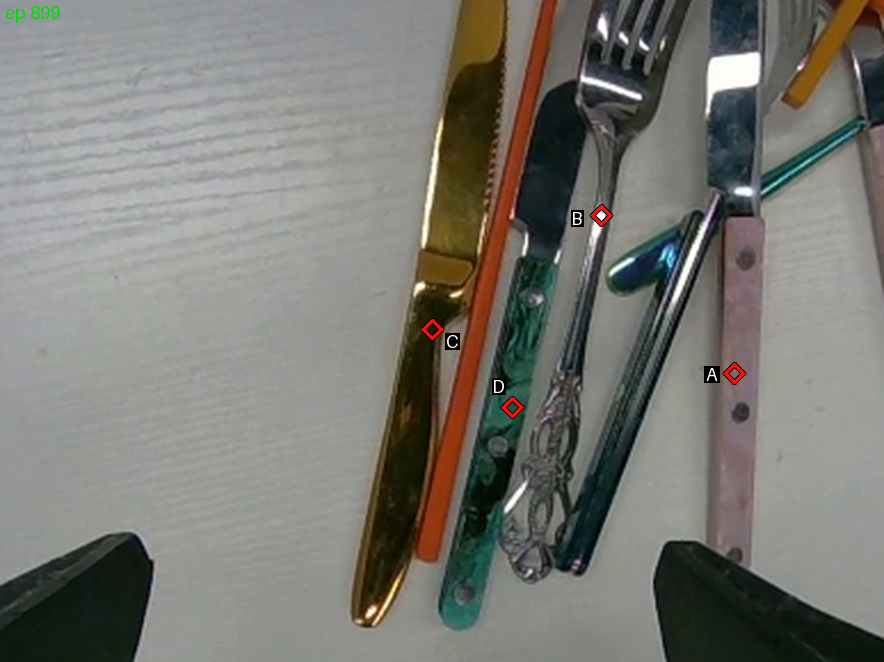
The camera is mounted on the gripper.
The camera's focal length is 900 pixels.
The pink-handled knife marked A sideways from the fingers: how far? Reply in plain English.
Roughly 96 mm right.
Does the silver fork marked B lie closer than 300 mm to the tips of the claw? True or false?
true
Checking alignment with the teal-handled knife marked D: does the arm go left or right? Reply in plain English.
The answer is right.
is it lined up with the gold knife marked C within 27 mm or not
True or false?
false
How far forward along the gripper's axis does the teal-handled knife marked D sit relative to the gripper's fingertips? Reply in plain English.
101 mm forward.
